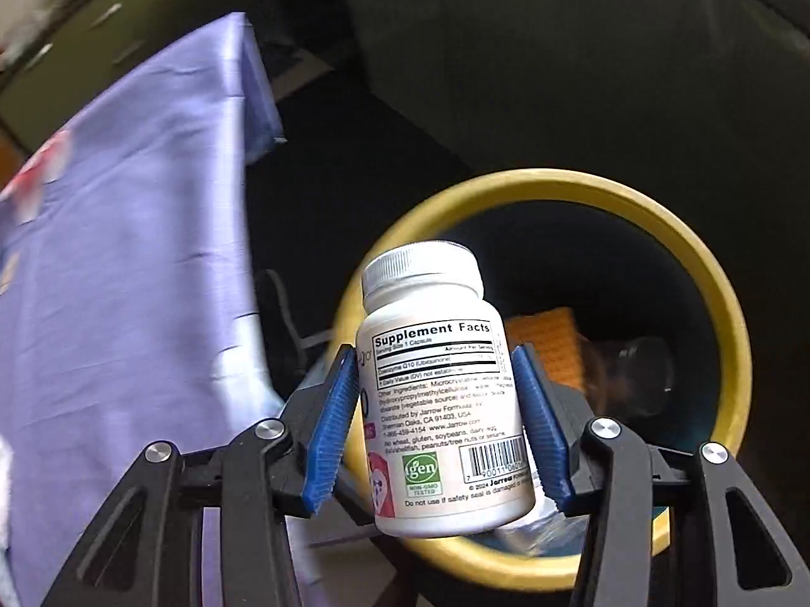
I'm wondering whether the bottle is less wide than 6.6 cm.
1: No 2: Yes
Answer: 2
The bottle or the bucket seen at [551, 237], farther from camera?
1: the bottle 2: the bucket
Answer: 2
